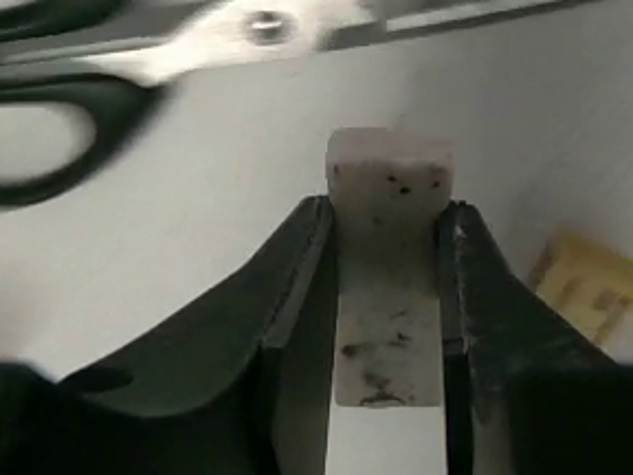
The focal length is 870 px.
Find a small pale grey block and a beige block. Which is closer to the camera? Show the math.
Small pale grey block: pixel (390, 179), depth ≈ 13.9 cm
Beige block: pixel (590, 286), depth ≈ 18.8 cm
Comparison: 13.9 < 18.8
Closer: small pale grey block
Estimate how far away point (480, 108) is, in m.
0.184
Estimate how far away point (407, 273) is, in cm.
10.7
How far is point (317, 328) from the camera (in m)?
0.090
